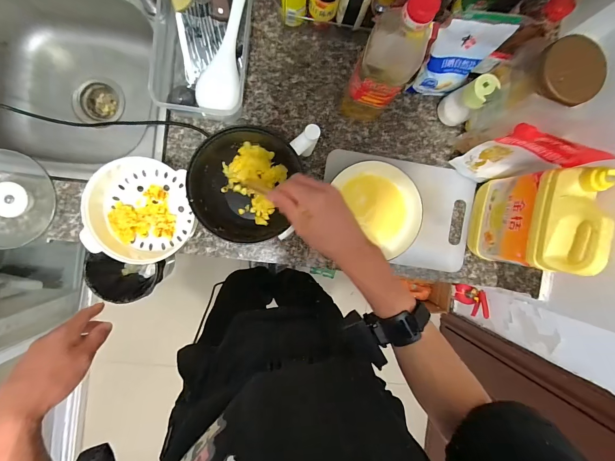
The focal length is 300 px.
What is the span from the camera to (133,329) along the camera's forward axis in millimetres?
1381

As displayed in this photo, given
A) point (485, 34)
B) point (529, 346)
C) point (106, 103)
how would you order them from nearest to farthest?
point (485, 34), point (106, 103), point (529, 346)

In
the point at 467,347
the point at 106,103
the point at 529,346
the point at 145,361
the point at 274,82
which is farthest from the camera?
the point at 145,361

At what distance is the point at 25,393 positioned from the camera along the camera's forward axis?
283mm

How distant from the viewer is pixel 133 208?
531mm

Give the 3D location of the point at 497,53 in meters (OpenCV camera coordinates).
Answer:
(0.313, -0.292, 0.493)

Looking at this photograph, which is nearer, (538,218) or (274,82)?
(538,218)

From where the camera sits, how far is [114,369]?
133.3 centimetres

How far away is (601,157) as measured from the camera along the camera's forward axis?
16.57 inches

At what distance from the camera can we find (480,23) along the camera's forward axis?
1.467 feet

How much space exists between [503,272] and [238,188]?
0.534 meters

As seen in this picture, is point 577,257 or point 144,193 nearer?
point 577,257

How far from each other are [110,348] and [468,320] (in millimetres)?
1565

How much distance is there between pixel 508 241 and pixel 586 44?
0.928 ft

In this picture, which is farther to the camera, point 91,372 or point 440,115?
point 91,372

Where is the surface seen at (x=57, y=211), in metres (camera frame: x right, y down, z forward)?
(-0.442, -0.033, 0.528)

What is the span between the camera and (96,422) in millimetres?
1297

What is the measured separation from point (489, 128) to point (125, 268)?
1330 mm

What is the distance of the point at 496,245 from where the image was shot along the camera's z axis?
504 mm

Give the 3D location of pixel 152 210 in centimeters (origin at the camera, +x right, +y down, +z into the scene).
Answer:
(-27.8, -3.7, 53.4)

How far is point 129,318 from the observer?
1364 millimetres

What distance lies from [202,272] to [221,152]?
1071 mm
